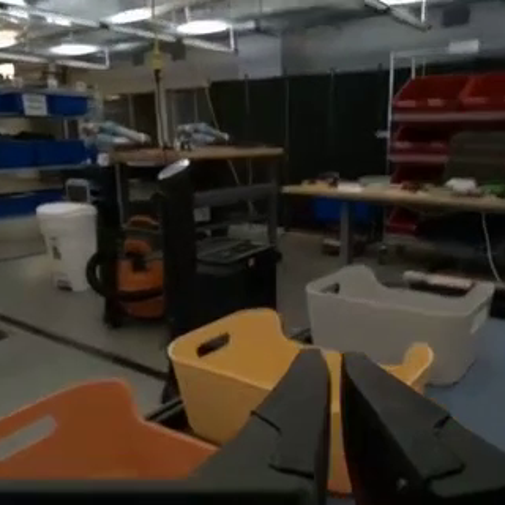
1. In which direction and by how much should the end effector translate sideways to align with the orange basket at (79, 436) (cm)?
left: 16.6 cm
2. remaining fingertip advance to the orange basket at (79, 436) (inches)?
8.5 in
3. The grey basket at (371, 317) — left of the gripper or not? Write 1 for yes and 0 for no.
0
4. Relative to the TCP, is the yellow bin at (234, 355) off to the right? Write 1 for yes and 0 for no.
0
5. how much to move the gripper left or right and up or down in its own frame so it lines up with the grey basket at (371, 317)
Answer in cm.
right: 7.3 cm, then down: 16.2 cm
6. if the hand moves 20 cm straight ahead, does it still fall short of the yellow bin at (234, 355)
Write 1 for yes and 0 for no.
1
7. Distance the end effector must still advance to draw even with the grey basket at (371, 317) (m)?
0.410 m
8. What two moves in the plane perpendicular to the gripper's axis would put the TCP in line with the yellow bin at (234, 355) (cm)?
left: 7.0 cm, then down: 18.3 cm
